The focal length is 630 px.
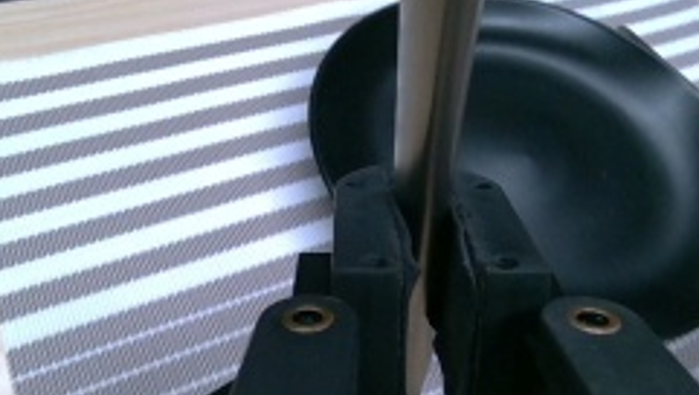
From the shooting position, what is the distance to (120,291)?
242 mm

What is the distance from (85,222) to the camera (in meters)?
0.26

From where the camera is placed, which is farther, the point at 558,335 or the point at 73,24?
the point at 73,24

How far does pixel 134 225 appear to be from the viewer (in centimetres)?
26.1

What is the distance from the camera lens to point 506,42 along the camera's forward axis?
0.35 m

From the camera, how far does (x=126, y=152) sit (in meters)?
0.28

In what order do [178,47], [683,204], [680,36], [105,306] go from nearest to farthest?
[105,306], [683,204], [178,47], [680,36]

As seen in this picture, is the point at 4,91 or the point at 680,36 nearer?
the point at 4,91

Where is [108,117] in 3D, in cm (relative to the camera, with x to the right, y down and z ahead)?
(-11.1, -3.7, 29.3)

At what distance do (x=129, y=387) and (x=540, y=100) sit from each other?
0.24m

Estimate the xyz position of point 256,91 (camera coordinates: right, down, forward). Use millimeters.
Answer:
(-46, -53, 317)

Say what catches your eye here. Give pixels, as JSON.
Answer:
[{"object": "knife", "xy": [445, 4]}]

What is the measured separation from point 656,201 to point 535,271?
0.25 metres

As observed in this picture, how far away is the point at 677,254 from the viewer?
27.2 centimetres

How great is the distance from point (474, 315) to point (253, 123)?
0.24 metres

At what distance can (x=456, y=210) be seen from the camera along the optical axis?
9.4 centimetres

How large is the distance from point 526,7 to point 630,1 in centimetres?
11.4

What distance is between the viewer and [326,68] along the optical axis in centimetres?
29.6
